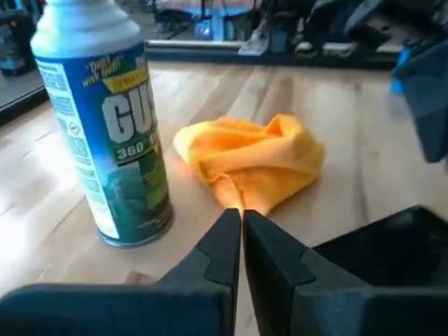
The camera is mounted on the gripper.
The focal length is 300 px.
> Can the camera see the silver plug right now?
no
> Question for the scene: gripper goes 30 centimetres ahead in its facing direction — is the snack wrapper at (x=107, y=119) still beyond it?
I can't see the snack wrapper here.
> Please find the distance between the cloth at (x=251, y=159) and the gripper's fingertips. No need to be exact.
15 centimetres
